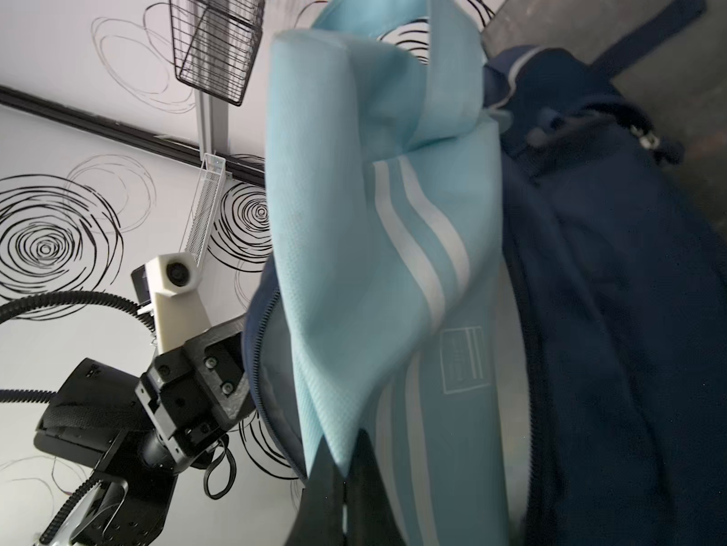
What is the direct line distance between the spot at pixel (107, 409) and the spot at pixel (89, 234), in inches? Approx. 25.7 inches
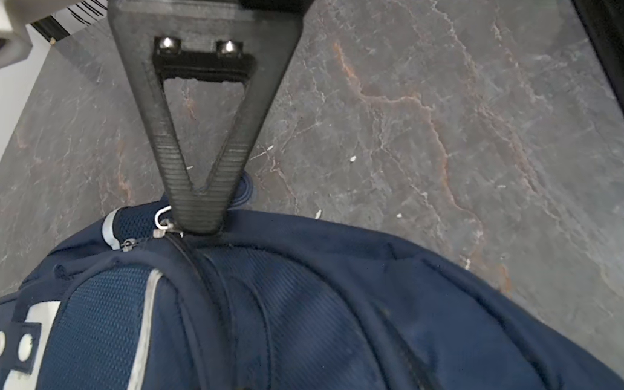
What is the direct line distance between the spot at pixel (9, 125) and the spot at pixel (158, 7), in inches? Approx. 26.6 inches
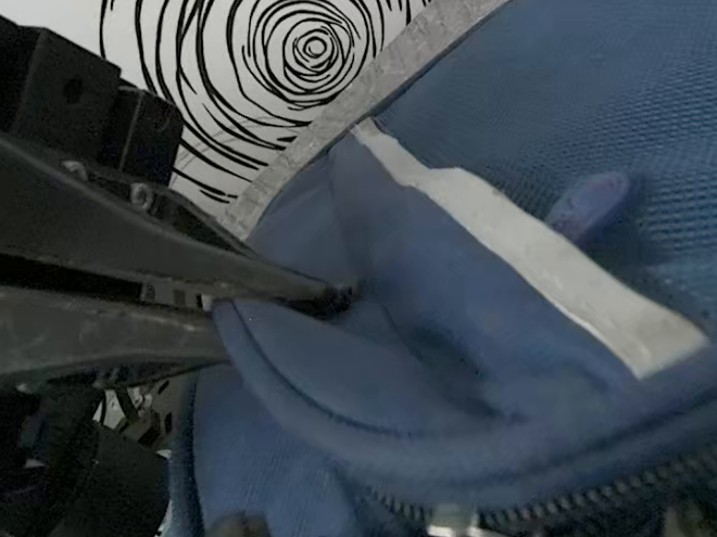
What is the direct line distance between the spot at pixel (85, 209) and the spot at pixel (377, 48), in inches? Approx. 22.2 inches
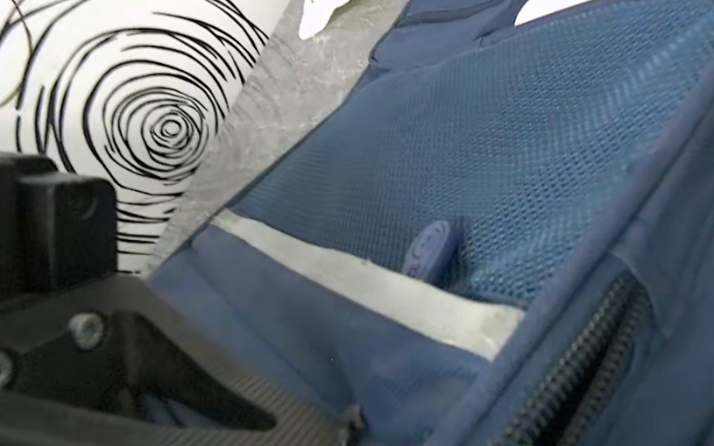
What is the direct line distance between the spot at pixel (688, 92) and the spot at pixel (308, 85), in inches? Approx. 19.1 inches
